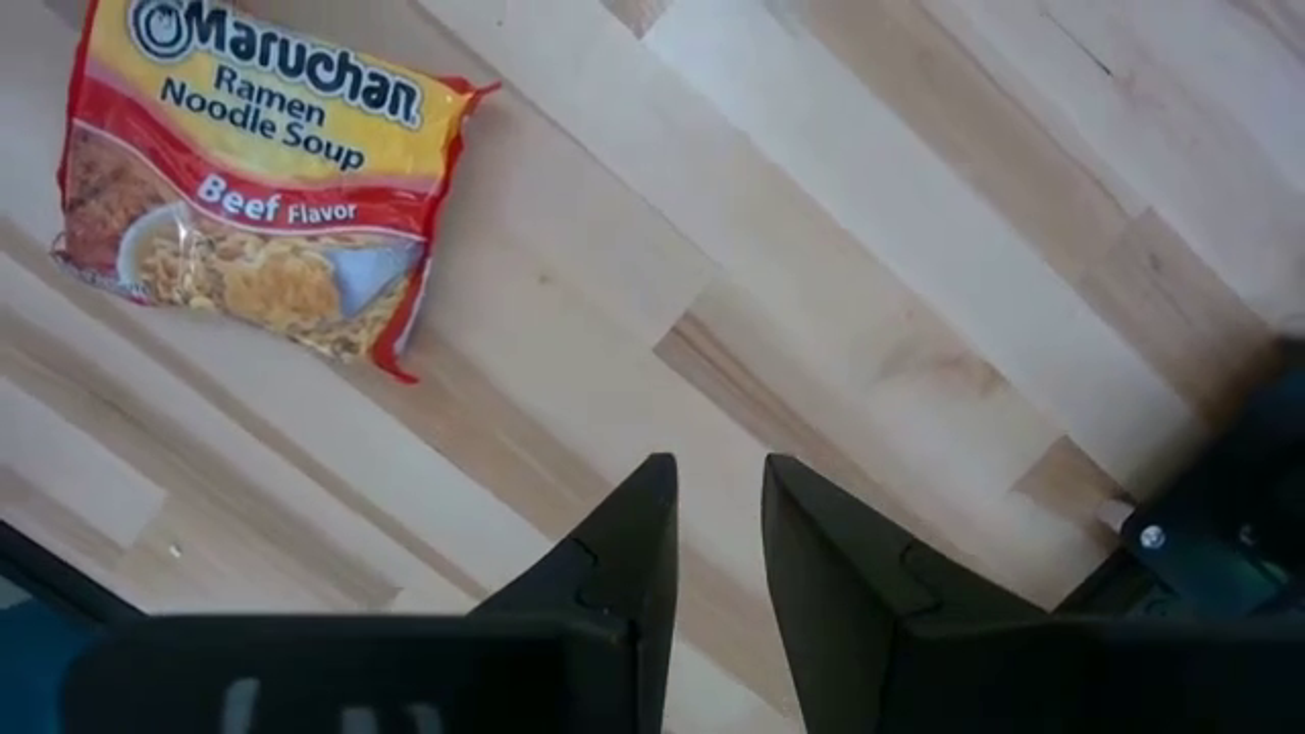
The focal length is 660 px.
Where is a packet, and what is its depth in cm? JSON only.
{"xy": [266, 145], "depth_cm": 22.0}
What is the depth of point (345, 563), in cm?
28.1
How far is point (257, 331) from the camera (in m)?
0.26
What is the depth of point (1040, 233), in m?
0.26
